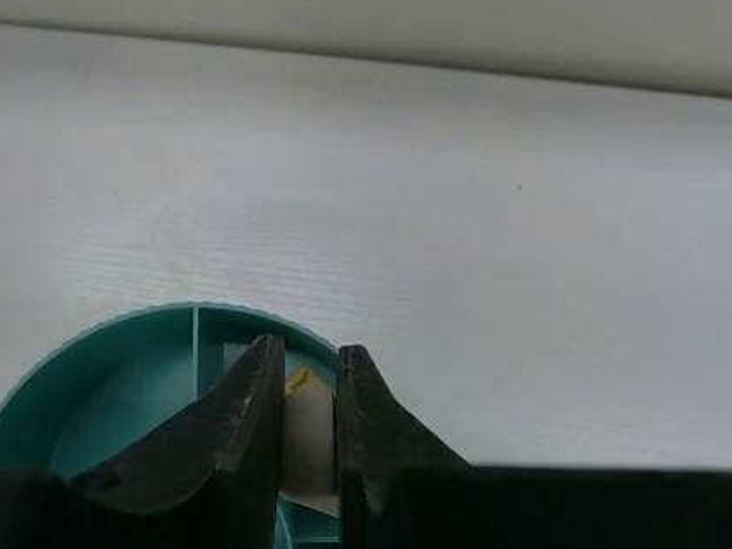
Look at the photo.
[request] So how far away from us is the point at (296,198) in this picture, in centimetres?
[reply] 31.8 centimetres
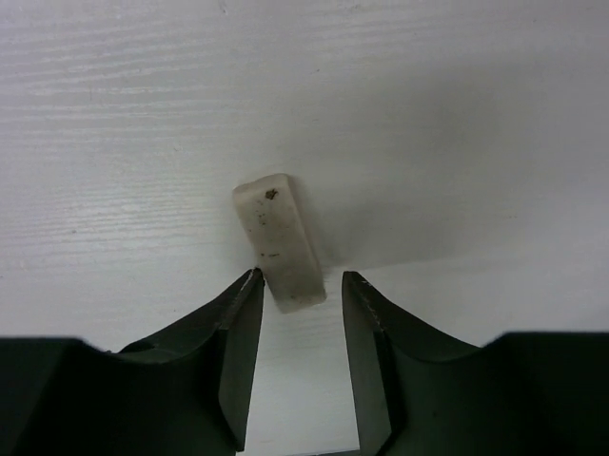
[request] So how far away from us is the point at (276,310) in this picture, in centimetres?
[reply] 16.1 centimetres
